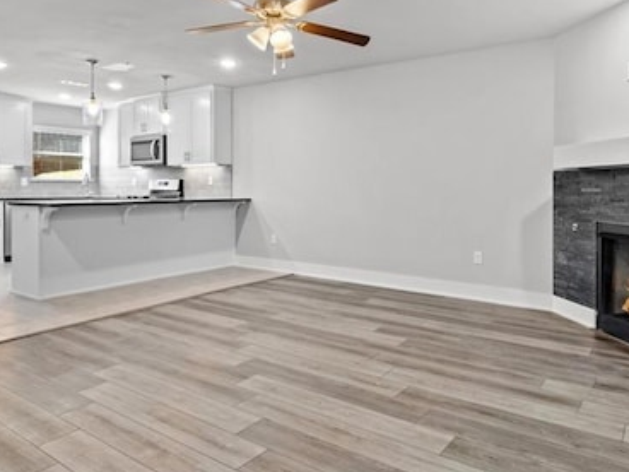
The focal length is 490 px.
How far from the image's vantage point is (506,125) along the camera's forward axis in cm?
466

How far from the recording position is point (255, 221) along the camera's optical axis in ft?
23.1

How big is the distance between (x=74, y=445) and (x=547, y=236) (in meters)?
4.03

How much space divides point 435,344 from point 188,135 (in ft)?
16.5

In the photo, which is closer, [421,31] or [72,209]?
[421,31]

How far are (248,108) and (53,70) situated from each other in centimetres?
240

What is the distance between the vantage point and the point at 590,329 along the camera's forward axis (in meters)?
3.93

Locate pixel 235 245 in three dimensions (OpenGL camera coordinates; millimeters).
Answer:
(-1135, -110, -7314)

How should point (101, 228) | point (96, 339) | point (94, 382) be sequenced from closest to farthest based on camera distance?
point (94, 382), point (96, 339), point (101, 228)

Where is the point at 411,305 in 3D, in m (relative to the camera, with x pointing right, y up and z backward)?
(0.96, -0.66, -4.85)

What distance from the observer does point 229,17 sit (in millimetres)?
3995

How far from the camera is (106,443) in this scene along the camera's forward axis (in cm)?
239

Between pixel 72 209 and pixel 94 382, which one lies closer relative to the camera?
pixel 94 382

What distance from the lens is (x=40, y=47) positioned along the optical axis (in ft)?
16.4

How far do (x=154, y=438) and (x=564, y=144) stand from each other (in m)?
3.85

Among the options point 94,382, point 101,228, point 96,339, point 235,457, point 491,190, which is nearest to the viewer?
point 235,457

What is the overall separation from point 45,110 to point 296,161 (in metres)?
4.83

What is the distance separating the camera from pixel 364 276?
5.89m

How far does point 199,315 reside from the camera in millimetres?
4583

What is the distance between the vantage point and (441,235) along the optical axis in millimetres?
5232

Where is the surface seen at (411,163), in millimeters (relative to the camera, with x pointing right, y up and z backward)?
(1091, 823, -5386)

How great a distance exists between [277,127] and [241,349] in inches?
148

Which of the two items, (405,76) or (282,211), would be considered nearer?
(405,76)
